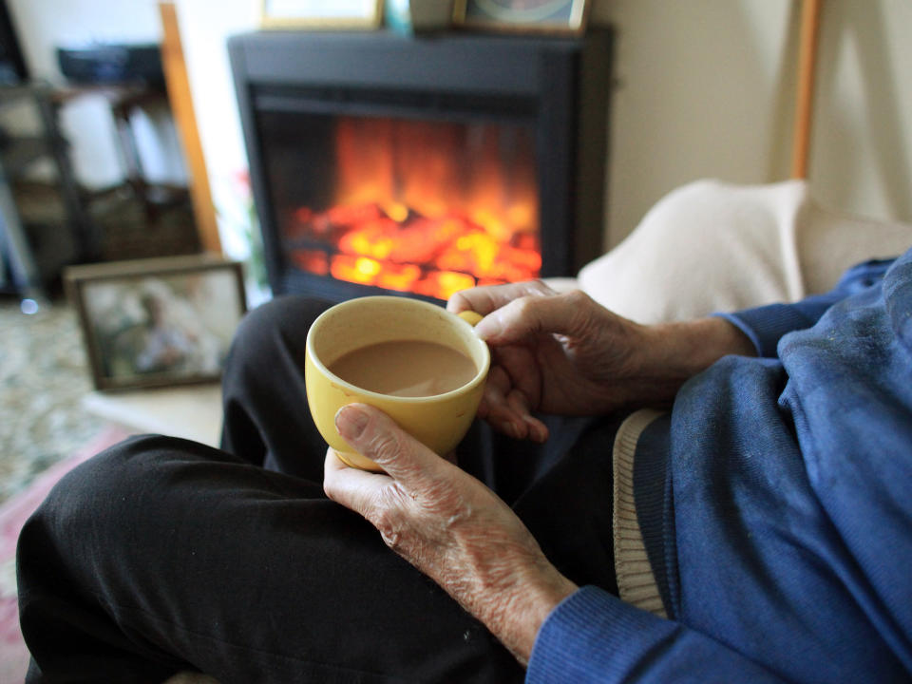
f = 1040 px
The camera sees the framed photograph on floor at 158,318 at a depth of 53.3 in.
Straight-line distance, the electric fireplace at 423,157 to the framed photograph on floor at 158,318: 17.3 in.
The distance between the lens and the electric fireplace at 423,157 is 59.2 in.
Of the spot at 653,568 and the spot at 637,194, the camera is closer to the spot at 653,568.
